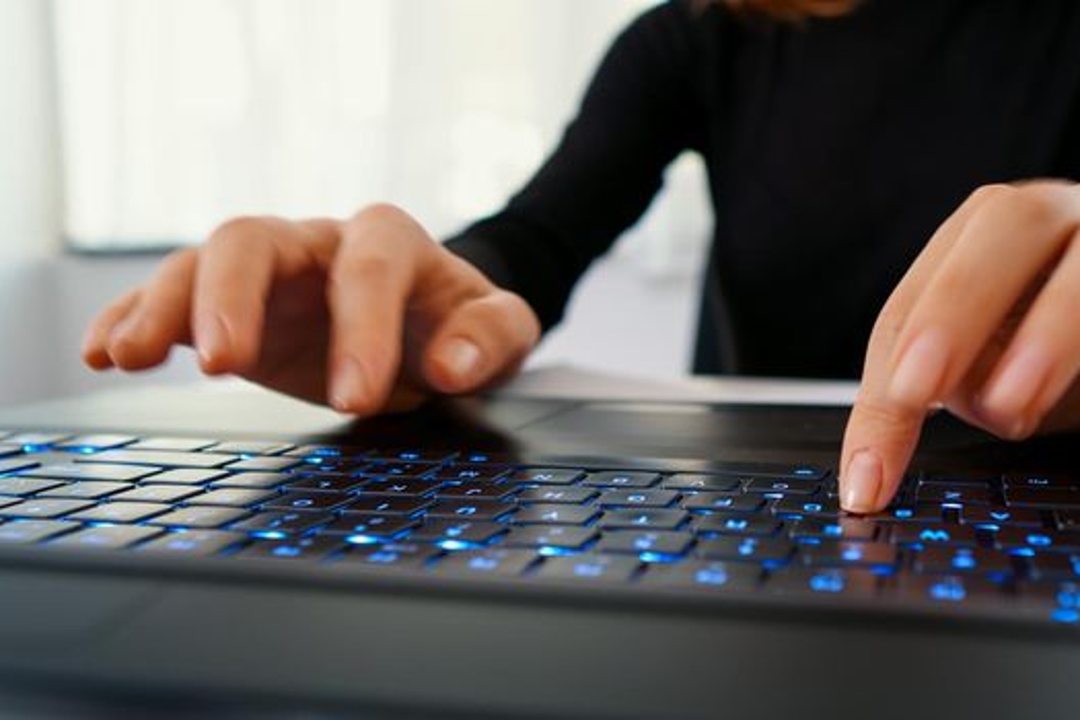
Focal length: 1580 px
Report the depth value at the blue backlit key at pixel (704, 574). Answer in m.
0.240 meters, roughly.
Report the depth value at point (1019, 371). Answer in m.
0.281 meters, roughly.
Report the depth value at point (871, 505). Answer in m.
0.276 meters, roughly.
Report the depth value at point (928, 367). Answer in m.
0.284 meters, roughly.
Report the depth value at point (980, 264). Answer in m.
0.294 meters, roughly.
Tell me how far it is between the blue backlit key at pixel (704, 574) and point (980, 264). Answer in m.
I'd say 0.091 meters.
